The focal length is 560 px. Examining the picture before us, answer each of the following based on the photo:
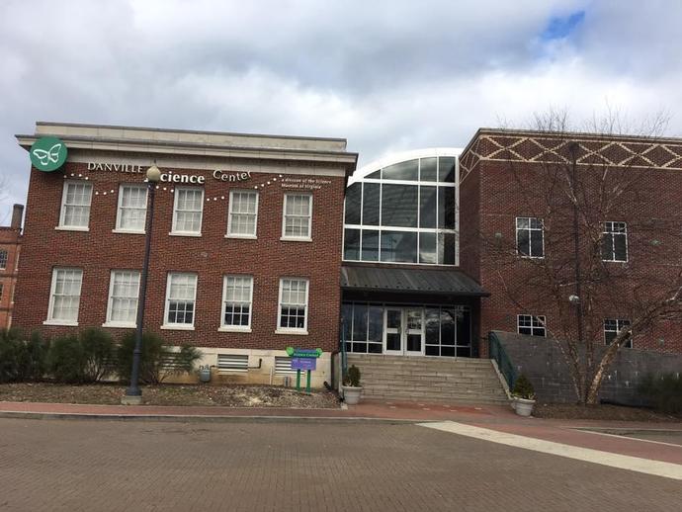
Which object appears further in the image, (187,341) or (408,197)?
(408,197)

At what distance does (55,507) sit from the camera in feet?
18.2

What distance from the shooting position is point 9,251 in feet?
165

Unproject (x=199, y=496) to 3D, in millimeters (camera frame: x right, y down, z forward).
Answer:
(-1557, 2643, 6121)

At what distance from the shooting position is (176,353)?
1795 centimetres

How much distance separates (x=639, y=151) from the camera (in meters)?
23.0

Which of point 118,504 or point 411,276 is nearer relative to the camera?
point 118,504

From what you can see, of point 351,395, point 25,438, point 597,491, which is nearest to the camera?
point 597,491

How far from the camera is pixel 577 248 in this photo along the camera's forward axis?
1806 centimetres

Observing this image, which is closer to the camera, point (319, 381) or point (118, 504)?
point (118, 504)

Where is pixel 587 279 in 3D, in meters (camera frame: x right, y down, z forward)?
(7.60, 0.72, 17.19)

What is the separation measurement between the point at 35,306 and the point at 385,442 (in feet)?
49.1

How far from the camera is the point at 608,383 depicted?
64.8ft

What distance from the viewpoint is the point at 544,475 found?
7664mm

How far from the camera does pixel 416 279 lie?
2347 cm

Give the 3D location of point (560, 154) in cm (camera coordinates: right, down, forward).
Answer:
(775, -357, 1964)

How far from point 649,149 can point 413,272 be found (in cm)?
1111

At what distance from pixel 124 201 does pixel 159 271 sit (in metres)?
3.06

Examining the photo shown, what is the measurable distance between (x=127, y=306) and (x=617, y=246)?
63.2 ft

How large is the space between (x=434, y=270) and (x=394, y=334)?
3601mm

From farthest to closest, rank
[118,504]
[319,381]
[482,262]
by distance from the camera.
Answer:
[482,262], [319,381], [118,504]

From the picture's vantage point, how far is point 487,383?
61.1 feet

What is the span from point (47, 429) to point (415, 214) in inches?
758
